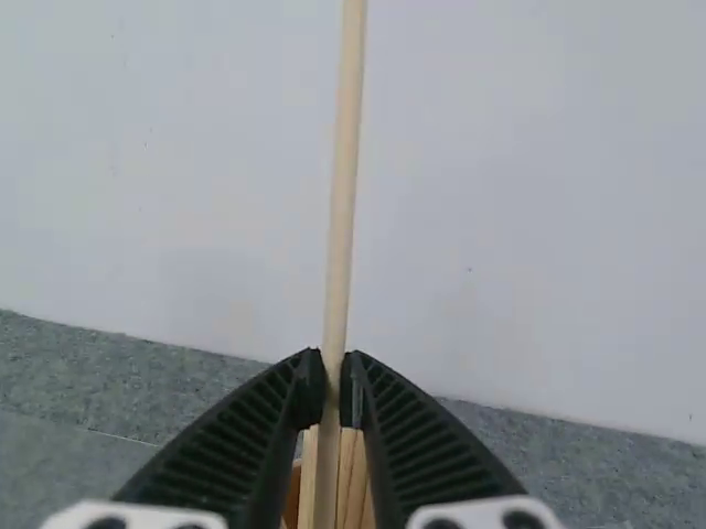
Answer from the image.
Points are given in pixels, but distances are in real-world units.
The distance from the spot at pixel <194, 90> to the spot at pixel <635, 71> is 29.5 centimetres.
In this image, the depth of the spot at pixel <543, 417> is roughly 45.7 centimetres.
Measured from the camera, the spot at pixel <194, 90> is 35.1 centimetres away.
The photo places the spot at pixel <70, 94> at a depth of 35.9 centimetres.
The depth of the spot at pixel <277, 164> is 37.1 centimetres.
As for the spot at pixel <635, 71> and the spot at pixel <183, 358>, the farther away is the spot at pixel <183, 358>.
